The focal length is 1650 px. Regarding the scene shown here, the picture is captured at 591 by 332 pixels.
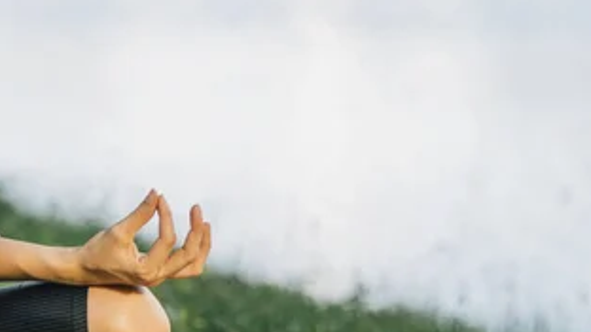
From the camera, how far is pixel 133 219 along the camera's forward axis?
8.16 ft

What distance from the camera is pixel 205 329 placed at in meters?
4.98

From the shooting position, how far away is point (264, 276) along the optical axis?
25.3ft

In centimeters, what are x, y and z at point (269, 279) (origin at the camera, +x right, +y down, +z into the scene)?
(-11, 51, 742)

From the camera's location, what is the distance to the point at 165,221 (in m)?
2.48

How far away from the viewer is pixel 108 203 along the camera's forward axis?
9.11 meters

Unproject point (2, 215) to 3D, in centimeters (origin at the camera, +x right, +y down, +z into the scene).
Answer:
(-129, 22, 722)

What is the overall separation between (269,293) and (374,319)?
0.40 m

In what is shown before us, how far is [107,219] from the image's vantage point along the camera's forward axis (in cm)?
861

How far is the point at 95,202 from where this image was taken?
9.25 m

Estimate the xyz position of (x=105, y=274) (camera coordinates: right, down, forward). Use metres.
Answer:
(-0.30, 0.17, 2.55)

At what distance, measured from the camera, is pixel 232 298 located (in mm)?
5628

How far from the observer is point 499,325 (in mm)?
6974
